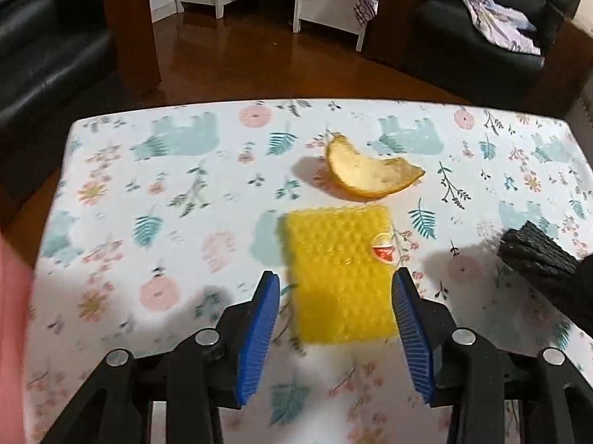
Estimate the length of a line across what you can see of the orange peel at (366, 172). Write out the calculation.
Actual size ≈ 5.6 cm
Edge pixels: (325, 157), (405, 188)
Apparent size = √((405 - 325)² + (188 - 157)²) = 86 px
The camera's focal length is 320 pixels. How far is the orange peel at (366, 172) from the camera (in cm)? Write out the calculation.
Depth = focal length × actual size / apparent size = 320 × 5.6 / 86 = 20.8 cm
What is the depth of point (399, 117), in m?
0.26
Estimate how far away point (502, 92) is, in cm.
110.7
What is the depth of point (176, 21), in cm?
151.8
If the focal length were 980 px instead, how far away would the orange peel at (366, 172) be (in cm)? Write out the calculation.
Depth = focal length × actual size / apparent size = 980 × 5.6 / 86 = 63.8 cm
